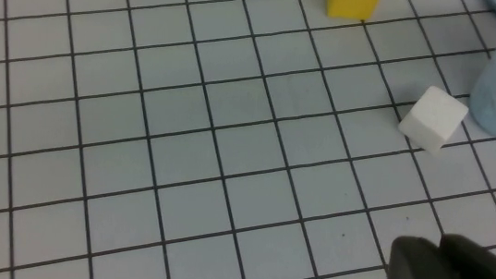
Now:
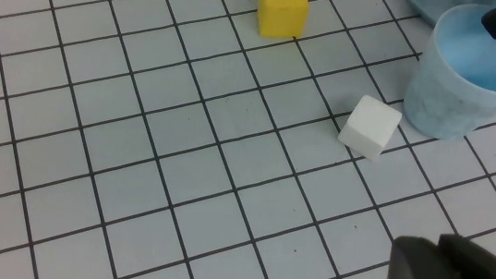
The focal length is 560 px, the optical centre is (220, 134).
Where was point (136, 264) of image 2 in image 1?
[184, 230]
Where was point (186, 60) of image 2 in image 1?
[250, 34]
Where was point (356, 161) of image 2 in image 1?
[414, 152]
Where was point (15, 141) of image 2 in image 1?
[77, 98]
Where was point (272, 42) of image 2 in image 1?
[339, 24]
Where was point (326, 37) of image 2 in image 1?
[395, 24]
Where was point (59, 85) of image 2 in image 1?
[124, 47]
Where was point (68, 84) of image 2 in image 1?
[133, 47]
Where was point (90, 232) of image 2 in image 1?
[143, 193]
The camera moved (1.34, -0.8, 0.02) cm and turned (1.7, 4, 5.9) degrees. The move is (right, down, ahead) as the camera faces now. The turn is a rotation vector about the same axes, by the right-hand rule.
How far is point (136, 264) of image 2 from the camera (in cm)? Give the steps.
Match in image 1: (184, 230)
Lens distortion: small
Without the rotation = (184, 230) rotated by (-1.7, -4, -5.9) degrees = (155, 253)
Parallax in x = 155 - 136 = 19 px
Pixels from centre = 155 - 220 = -65 px
Depth = (focal length * move right - pixels from centre * move ahead) / parallax = (560 * 1.34 - (-65) * 0.02) / 19 = (750.4 - (-1.3)) / 19 = 751.7 / 19 = 39.6 cm
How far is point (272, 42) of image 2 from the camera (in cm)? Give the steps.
Match in image 1: (339, 24)
Lens distortion: small
Without the rotation = (339, 24) rotated by (-1.7, -4, -5.9) degrees = (287, 33)
Parallax in x = 287 - 272 = 15 px
Pixels from centre = 287 - 220 = 67 px
Depth = (focal length * move right - pixels from centre * move ahead) / parallax = (560 * 1.34 - 67 * 0.02) / 15 = (750.4 - 1.34) / 15 = 749.06 / 15 = 49.9 cm
